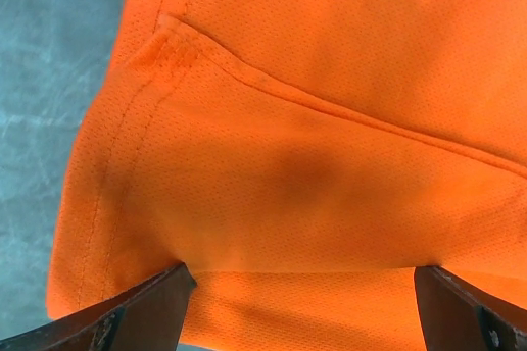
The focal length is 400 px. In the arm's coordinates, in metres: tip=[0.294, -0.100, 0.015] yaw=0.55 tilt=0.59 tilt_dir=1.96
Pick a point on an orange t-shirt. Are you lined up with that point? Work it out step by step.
Orange t-shirt: at (305, 140)
Where the gripper would land: (299, 273)
Offset right in the image: about 0.003 m
Offset up in the image: about 0.049 m
Image right, in the arm's axes = (cos(yaw), sin(yaw)) = (cos(0.55), sin(0.55)) = (0.853, 0.523)
Image up, in the arm's axes = (-sin(yaw), cos(yaw)) = (-0.523, 0.853)
Move = offset right * image right + offset up * image up = 0.003 * (0.853, 0.523) + 0.049 * (-0.523, 0.853) = (-0.023, 0.043) m
Goal = tip + move = (0.294, -0.100) + (-0.023, 0.043) = (0.271, -0.057) m
Distance to move = sqrt((-0.023)^2 + 0.043^2) = 0.049 m
Lined up (within 0.02 m)? 0.049 >= 0.02, so no
